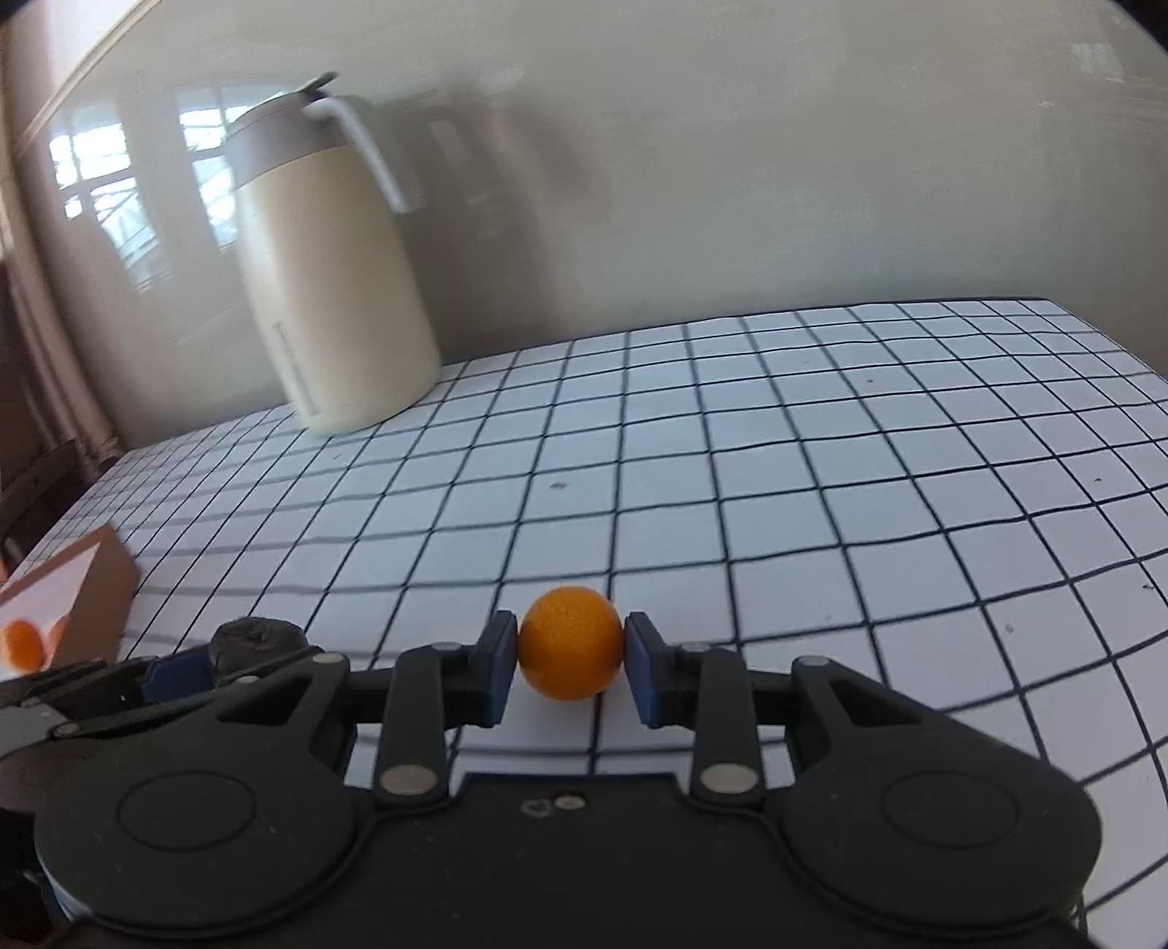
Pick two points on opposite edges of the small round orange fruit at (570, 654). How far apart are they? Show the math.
True size ≈ 3.0 cm
Edge pixels: (570, 586), (570, 700)
Size in pixels = 700 − 586 = 114 px
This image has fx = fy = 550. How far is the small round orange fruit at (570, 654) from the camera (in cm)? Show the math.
Depth = focal length × true size ÷ size in pixels = 550 × 3.0 ÷ 114 = 14.5 cm
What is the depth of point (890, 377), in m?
0.29
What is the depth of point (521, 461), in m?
0.31
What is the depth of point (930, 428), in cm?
24.2
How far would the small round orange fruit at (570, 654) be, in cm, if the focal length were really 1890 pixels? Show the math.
Depth = focal length × true size ÷ size in pixels = 1890 × 3.0 ÷ 114 = 49.7 cm
